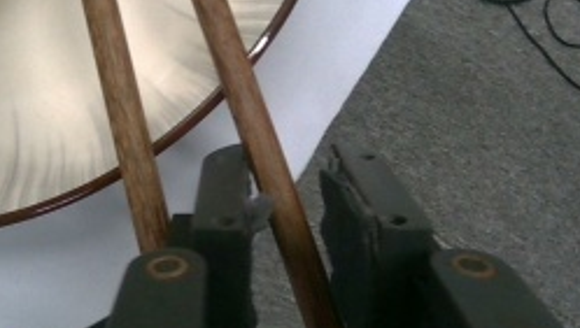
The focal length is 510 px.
depth from camera for pixel 10,196 -> 3.9 inches
depth from camera for pixel 22,140 -> 4.5 inches
depth from camera for pixel 38,40 -> 4.7 inches
depth from camera for pixel 464,22 -> 33.5 inches
depth from camera for pixel 548,19 -> 34.4 inches
depth from camera for pixel 12,159 -> 4.3 inches
Q: distance between pixel 12,159 and pixel 224,117? -> 2.1 inches
